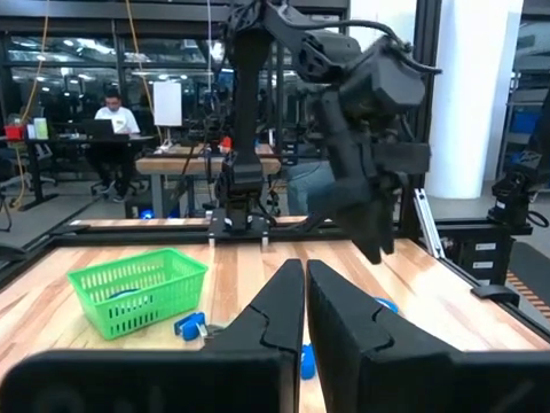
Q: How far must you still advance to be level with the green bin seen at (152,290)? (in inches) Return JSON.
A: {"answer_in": 11.6}
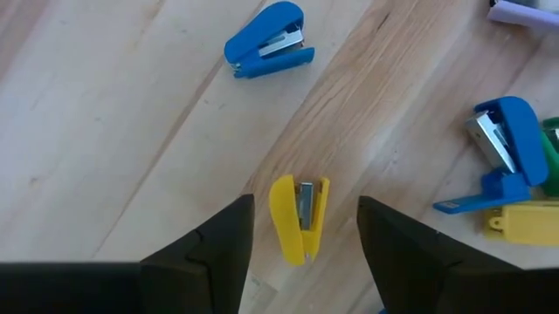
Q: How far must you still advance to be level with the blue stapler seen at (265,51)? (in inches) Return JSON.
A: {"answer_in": 1.6}
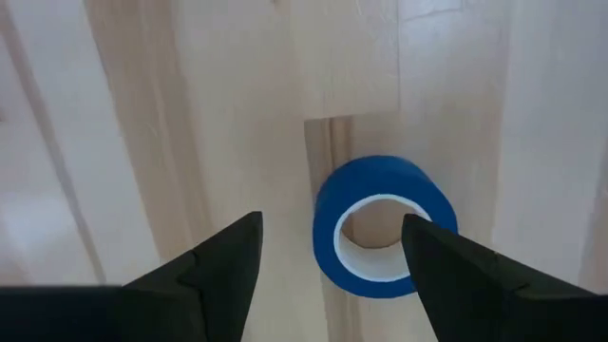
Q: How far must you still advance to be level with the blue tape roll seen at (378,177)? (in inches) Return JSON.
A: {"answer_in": 0.7}
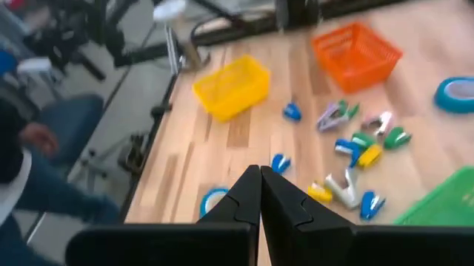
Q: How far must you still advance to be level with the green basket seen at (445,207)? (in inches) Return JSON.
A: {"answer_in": 6.1}
